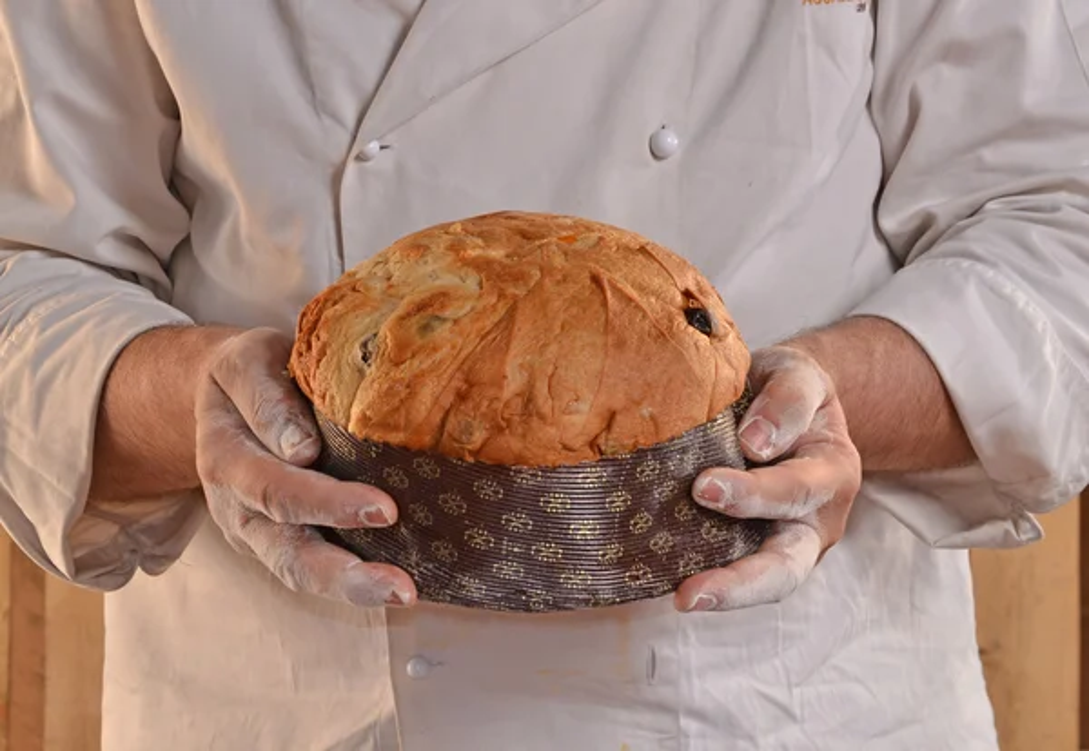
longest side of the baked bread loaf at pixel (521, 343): 0.20 metres
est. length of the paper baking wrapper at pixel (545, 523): 0.20 metres
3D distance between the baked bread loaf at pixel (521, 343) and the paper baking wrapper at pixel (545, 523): 0.08 metres
